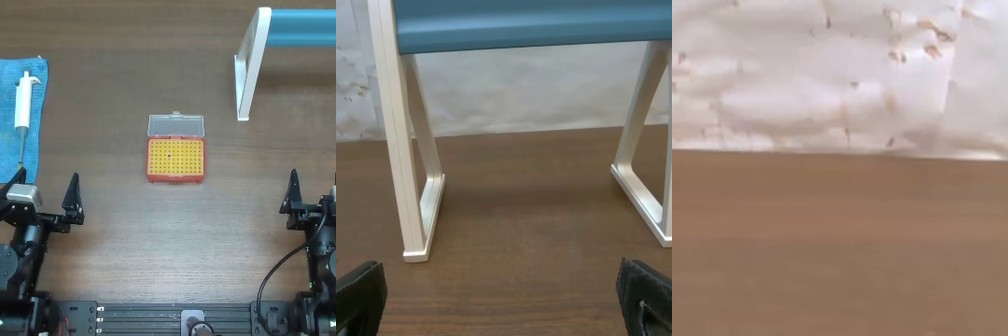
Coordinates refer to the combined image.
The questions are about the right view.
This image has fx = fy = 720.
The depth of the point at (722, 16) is 58.5 cm.
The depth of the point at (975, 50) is 64.7 cm.
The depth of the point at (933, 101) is 65.6 cm.
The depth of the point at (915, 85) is 64.6 cm.
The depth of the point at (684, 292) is 42.1 cm.
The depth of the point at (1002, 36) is 64.9 cm.
